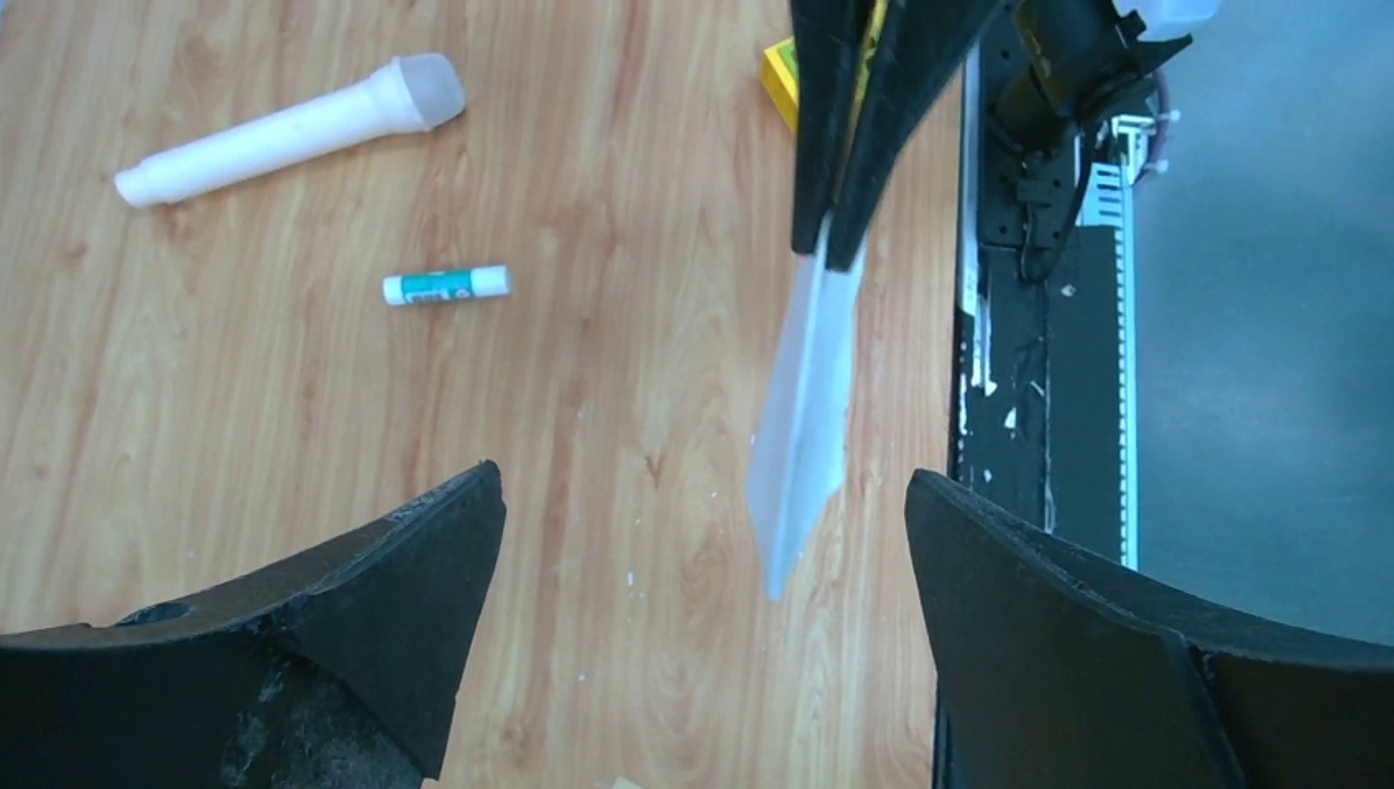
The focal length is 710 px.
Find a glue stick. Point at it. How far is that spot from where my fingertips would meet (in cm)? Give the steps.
Where the fingertips would meet: pixel (703, 485), depth: about 14.9 cm
Glue stick: pixel (444, 288), depth: about 47.7 cm
Forward = object depth - fingertip depth = 47.7 - 14.9 = 32.8 cm
Right of the fingertips: about -17.7 cm
Down from the fingertips: about -9.4 cm
Straight-line distance = sqrt(forward^2 + right^2 + down^2) = sqrt(32.8^2 + (-17.7)^2 + (-9.4)^2) = 38.4 cm
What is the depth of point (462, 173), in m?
0.507
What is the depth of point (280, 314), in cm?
48.6
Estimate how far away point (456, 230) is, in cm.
50.1
